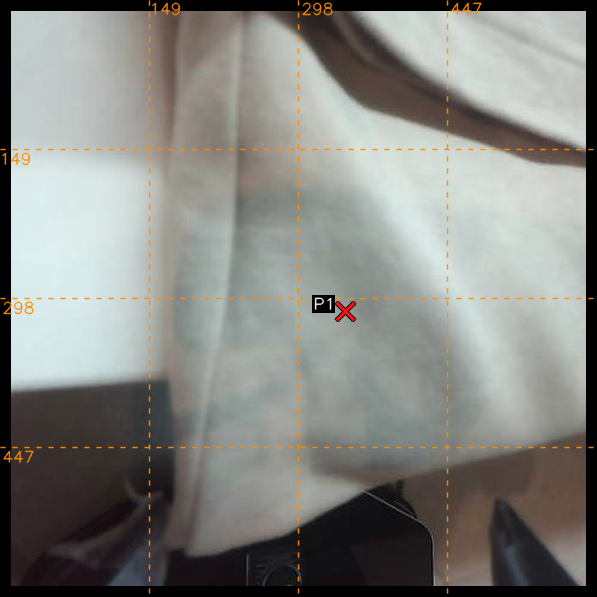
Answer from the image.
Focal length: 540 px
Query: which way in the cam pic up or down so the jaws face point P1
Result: Up.
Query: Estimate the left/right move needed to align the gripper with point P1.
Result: Right: 0.1 inches.
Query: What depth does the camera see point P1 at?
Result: About 3.9 inches.
